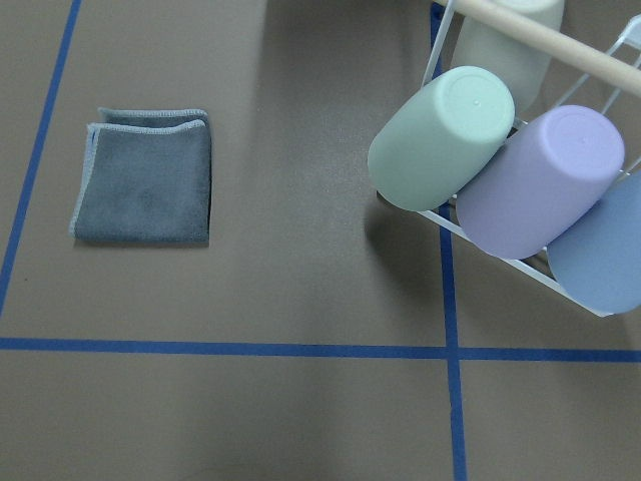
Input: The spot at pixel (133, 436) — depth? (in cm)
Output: Close to 37.8 cm.
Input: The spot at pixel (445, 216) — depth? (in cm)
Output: Close to 42.7 cm.
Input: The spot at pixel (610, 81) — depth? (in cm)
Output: Close to 27.5 cm.
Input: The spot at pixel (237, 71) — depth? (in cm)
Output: Close to 48.4 cm.
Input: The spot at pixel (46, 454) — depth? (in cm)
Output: Close to 37.5 cm.
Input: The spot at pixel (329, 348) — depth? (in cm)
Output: Close to 39.5 cm.
